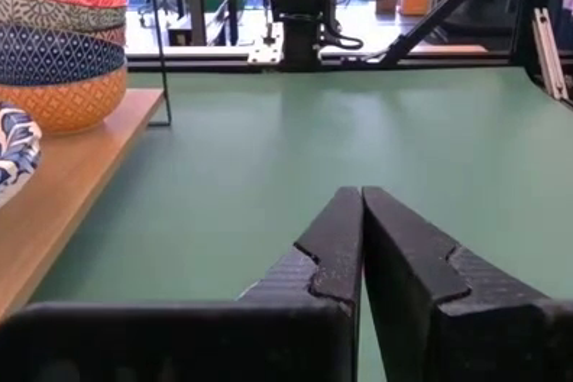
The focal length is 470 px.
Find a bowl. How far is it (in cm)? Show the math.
Pixel: (29, 55)
Endpoints: (50, 31), (50, 84)
Size in the image = 84 − 31 = 53 px
True size ≈ 4.6 cm
Distance = focal length × true size ÷ size in the image = 470 × 4.6 ÷ 53 = 40.8 cm
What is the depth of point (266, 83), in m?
0.718
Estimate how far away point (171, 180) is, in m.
0.455
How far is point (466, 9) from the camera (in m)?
3.199
